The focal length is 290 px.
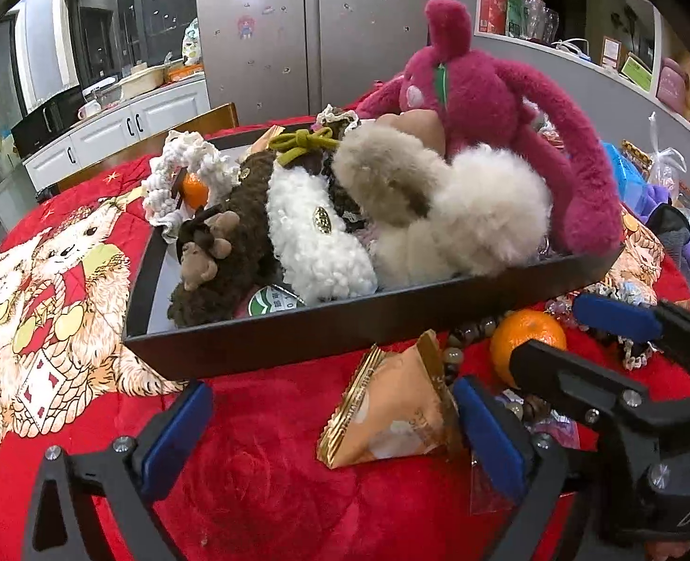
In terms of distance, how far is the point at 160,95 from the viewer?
1.028 meters

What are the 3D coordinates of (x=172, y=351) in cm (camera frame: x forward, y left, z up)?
(9.6, 6.7, -2.7)

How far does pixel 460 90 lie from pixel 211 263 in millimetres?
172

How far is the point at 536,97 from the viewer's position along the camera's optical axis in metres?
0.122

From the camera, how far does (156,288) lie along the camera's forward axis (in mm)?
125

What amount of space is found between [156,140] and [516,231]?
579 millimetres

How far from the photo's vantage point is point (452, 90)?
14.5cm

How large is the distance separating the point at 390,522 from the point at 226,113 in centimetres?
55.4

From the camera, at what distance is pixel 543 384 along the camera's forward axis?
0.255ft

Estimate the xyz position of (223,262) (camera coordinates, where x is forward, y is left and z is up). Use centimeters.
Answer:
(11.7, 5.3, 0.8)

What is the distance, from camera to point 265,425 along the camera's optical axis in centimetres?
10.5

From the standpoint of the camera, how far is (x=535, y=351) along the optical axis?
8.1 centimetres

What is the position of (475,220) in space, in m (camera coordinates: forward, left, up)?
(0.096, -0.047, 0.022)

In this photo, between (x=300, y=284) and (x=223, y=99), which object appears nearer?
(x=300, y=284)

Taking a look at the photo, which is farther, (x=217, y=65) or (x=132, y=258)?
(x=217, y=65)

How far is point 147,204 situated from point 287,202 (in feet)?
0.280

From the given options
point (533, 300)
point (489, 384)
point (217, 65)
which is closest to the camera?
point (489, 384)

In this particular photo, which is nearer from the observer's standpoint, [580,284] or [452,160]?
[452,160]

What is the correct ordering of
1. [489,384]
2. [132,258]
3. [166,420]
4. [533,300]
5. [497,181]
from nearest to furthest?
[166,420] < [497,181] < [489,384] < [533,300] < [132,258]

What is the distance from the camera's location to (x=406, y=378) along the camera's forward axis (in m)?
0.089

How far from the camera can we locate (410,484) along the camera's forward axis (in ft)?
0.295

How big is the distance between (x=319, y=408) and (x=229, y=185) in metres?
0.121

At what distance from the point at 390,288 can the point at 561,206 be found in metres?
0.141
